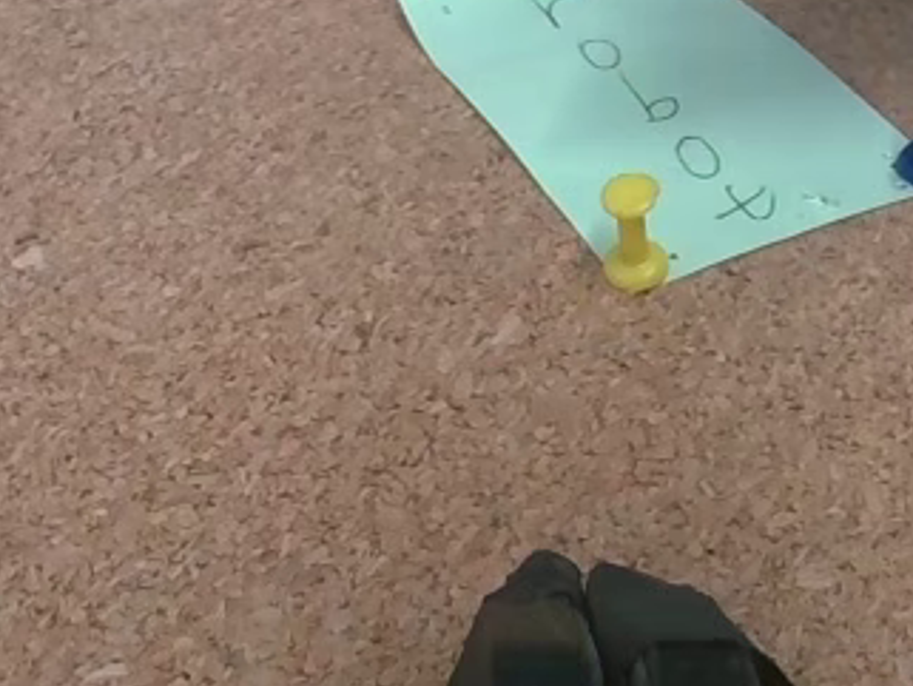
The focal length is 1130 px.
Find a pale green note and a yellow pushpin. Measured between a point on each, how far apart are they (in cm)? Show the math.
Pale green note: at (647, 69), depth ≈ 16.5 cm
Yellow pushpin: at (635, 263), depth ≈ 13.4 cm
Gap across the image ≈ 3.6 cm
Depth gap = 16.5 - 13.4 = 3.1 cm
Straight-line distance = √(gap across the image² + depth gap²) = √(3.6² + 3.1²) = 4.8 cm
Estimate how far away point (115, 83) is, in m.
0.164
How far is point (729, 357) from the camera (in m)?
0.129
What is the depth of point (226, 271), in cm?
13.8
